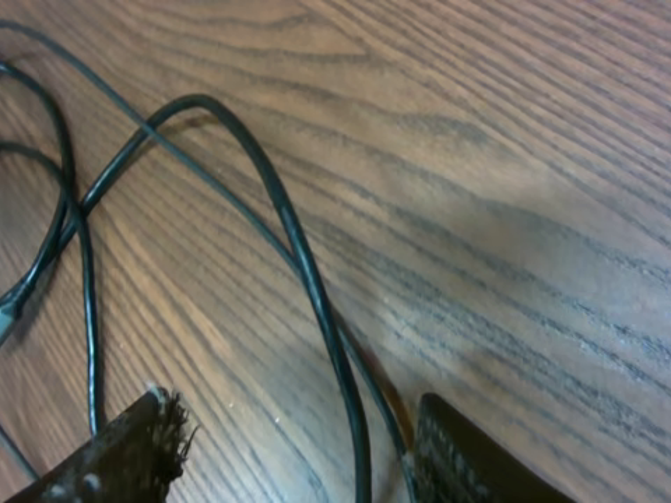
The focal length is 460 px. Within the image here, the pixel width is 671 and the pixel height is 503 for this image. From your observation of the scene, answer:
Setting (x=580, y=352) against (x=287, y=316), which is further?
(x=287, y=316)

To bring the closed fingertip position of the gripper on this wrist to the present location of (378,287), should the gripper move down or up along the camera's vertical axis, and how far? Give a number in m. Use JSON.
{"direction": "up", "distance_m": 0.022}

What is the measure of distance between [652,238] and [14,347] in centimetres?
26.2

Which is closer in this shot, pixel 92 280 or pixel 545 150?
pixel 545 150

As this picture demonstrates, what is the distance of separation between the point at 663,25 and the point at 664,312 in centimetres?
8.7

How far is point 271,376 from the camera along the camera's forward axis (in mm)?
166

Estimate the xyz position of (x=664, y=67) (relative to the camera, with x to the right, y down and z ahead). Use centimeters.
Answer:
(9.9, -5.6, 14.3)

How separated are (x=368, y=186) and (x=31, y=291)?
167 mm

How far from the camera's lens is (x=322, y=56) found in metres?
0.179

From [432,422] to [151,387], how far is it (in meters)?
0.137

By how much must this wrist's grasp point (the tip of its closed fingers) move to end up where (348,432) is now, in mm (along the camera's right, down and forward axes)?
(11, 27, 60)

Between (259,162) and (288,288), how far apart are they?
0.050 meters

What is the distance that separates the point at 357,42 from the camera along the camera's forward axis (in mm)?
175

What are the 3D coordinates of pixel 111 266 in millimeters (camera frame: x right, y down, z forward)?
(-101, 7, 196)

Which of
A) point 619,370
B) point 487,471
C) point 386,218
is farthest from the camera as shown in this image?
point 386,218

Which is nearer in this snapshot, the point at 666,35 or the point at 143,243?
the point at 666,35

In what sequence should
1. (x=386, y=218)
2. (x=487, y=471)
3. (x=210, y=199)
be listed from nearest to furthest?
(x=487, y=471)
(x=386, y=218)
(x=210, y=199)

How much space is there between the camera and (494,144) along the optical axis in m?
0.154

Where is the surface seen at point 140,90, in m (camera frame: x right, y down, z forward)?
(-0.092, -0.076, 0.206)

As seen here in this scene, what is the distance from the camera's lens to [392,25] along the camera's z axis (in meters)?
0.172

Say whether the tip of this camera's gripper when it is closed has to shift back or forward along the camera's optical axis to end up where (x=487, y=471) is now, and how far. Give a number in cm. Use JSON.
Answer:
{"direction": "back", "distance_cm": 3.1}

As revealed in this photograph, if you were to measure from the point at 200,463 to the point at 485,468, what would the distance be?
13.8cm

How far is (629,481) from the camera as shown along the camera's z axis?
0.131 meters

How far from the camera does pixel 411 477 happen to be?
146 millimetres

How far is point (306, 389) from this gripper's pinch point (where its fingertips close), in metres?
0.069

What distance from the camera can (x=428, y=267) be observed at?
15.5cm

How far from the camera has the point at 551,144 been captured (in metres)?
0.149
